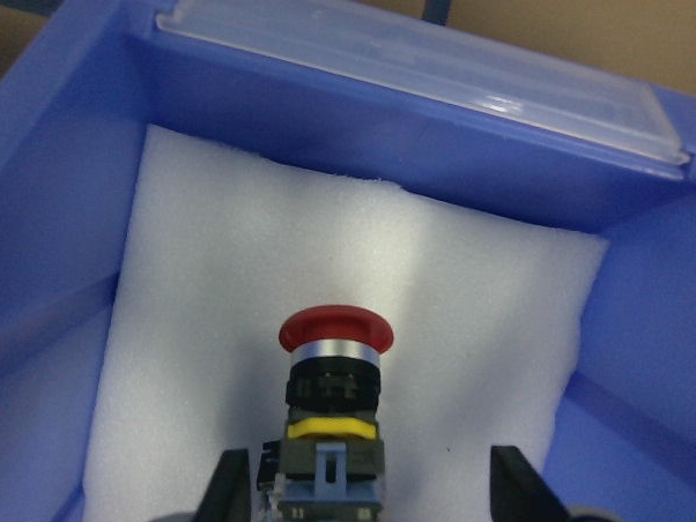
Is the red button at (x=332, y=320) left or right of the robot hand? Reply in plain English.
In this image, the red button at (x=332, y=320) sits on the gripper's left.
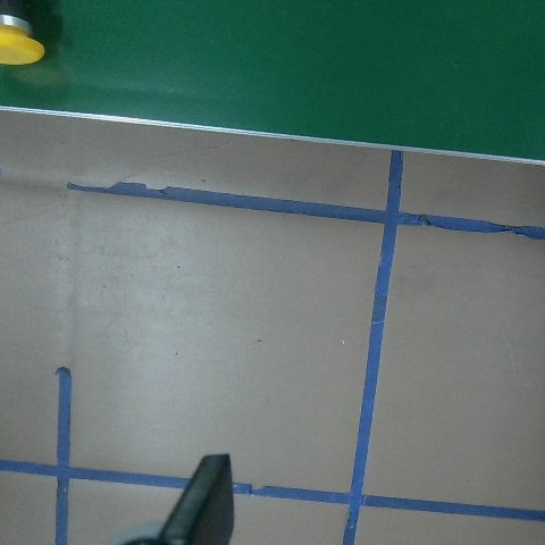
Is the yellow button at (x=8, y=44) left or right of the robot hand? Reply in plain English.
In this image, the yellow button at (x=8, y=44) sits on the gripper's left.
